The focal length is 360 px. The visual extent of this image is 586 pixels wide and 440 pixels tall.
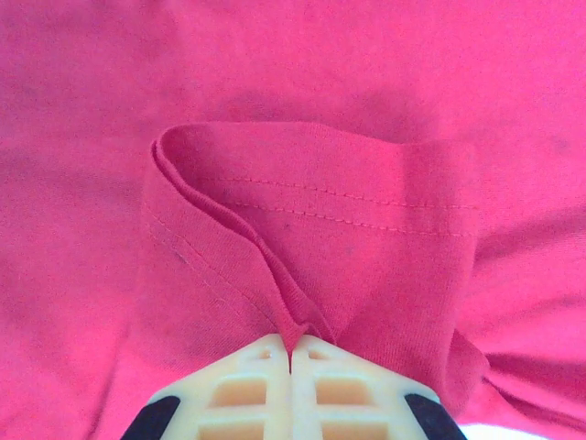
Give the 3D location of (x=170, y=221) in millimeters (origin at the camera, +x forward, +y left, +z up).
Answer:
(108, 35, 0)

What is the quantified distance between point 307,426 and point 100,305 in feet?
0.331

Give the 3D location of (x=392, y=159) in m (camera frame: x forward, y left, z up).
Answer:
(0.110, -0.032, 0.019)

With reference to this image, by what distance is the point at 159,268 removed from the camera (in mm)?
113

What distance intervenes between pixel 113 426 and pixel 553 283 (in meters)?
0.163

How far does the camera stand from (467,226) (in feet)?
0.353

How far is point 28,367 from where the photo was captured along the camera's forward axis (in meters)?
0.129

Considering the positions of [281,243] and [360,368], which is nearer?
[360,368]

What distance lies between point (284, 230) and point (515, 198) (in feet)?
0.244

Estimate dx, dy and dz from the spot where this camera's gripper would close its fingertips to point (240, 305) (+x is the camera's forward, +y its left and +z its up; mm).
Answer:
(12, 15, 11)

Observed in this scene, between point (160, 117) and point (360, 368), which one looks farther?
point (160, 117)

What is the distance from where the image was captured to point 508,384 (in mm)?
124

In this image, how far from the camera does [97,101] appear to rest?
4.65 inches

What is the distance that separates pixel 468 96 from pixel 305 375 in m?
0.098

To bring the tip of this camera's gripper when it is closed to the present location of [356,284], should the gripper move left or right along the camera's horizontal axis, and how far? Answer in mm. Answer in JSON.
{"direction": "right", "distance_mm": 20}

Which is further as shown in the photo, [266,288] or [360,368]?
[266,288]

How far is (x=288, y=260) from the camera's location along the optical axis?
109mm

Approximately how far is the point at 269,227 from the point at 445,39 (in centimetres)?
8.0

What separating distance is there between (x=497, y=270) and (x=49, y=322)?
15.6cm

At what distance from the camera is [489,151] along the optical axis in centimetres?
11.4

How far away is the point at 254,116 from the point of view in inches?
4.57

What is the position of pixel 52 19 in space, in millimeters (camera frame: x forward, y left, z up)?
(117, 77, 66)

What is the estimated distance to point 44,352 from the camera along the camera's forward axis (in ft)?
0.421

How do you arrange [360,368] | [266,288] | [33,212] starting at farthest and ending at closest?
[33,212] → [266,288] → [360,368]

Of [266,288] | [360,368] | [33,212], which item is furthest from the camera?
[33,212]

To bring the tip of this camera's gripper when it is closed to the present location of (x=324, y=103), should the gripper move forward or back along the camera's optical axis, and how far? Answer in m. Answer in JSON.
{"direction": "forward", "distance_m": 0.021}

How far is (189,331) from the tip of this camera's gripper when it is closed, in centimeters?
3.7
